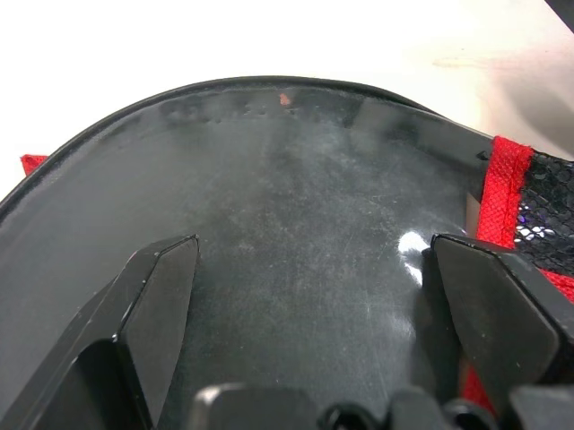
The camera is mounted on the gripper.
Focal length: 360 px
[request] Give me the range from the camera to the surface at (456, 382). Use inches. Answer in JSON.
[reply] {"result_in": 3.4}
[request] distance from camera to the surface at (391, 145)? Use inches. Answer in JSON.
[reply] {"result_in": 5.3}
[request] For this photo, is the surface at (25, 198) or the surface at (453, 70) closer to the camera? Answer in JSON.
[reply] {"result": "surface at (25, 198)"}
